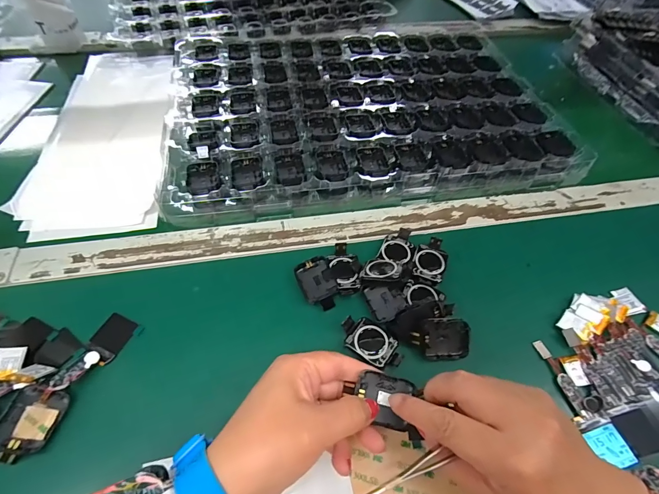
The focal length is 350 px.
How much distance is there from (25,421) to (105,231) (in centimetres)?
18.1

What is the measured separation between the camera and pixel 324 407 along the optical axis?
0.199 metres

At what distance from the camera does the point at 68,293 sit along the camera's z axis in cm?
31.0

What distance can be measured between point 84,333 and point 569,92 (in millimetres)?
795

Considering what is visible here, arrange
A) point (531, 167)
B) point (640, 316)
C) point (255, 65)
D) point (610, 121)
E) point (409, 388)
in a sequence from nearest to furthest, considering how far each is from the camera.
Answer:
point (409, 388) < point (640, 316) < point (531, 167) < point (255, 65) < point (610, 121)

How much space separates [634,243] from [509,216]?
0.147 meters

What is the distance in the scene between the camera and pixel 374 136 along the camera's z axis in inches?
16.21

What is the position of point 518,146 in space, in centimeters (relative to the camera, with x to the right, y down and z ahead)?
(22.7, -12.0, 41.5)

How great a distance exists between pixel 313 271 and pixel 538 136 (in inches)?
13.23

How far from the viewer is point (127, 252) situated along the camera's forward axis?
33.9 cm

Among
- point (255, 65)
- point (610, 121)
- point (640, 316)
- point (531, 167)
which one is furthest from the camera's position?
point (610, 121)

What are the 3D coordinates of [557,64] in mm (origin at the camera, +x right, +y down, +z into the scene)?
(428, -343, 648)

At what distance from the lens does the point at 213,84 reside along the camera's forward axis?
0.464m

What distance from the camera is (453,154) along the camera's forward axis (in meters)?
0.404

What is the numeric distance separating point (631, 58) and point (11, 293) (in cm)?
83.5

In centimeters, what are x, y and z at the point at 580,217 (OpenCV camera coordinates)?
(29.6, -3.5, 40.7)

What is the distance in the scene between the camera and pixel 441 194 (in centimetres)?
40.0

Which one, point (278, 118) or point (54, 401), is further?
point (278, 118)

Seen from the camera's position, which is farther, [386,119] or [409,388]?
[386,119]

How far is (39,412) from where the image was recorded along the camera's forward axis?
0.250 m

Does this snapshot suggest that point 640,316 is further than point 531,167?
No

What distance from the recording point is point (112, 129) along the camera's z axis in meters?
0.458

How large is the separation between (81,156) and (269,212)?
261mm
